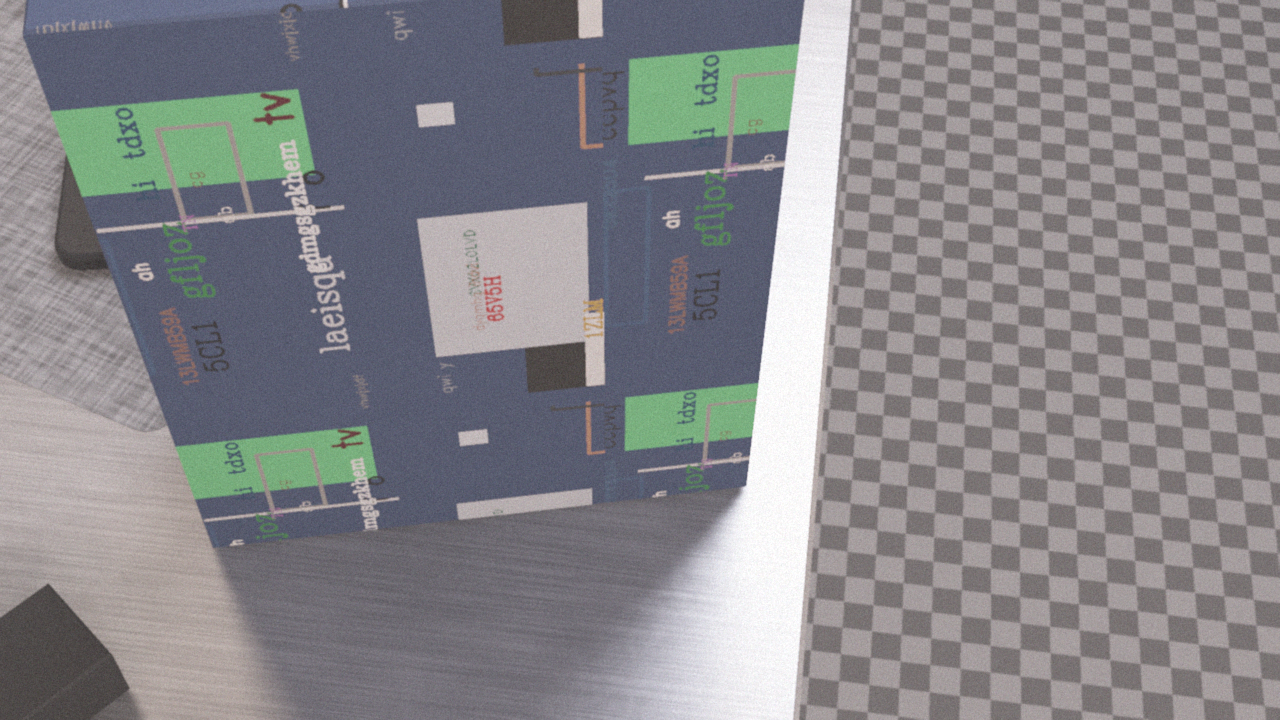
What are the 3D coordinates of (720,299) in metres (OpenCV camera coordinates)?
(0.022, -0.016, 0.459)

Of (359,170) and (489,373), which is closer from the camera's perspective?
(359,170)

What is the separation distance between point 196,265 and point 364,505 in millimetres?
121

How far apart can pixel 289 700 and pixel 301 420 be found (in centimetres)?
8.5

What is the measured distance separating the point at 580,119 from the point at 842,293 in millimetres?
1033

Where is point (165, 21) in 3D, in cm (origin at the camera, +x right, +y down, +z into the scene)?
(-10.0, -7.2, 35.6)

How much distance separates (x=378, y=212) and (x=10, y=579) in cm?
19.5

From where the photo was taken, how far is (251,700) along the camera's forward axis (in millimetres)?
493

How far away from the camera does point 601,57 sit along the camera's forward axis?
382mm

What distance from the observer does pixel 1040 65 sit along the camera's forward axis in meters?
1.581

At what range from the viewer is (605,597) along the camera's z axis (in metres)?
0.515

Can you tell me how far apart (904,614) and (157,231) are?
2.980 ft

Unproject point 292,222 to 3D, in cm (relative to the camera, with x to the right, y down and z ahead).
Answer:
(-8.5, -3.4, 41.1)

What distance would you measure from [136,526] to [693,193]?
0.221 meters

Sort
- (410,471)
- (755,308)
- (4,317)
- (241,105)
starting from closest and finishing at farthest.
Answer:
(241,105) → (755,308) → (410,471) → (4,317)

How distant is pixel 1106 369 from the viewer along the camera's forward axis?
1.369 metres

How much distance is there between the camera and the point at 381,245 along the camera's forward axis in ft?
1.385

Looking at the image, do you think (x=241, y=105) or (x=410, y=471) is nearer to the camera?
(x=241, y=105)

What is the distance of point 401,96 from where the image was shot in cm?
38.3

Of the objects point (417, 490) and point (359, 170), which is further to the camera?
point (417, 490)

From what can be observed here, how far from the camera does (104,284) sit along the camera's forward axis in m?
0.585

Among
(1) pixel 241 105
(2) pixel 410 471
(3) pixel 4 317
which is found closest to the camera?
(1) pixel 241 105

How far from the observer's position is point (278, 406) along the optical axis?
1.540 feet
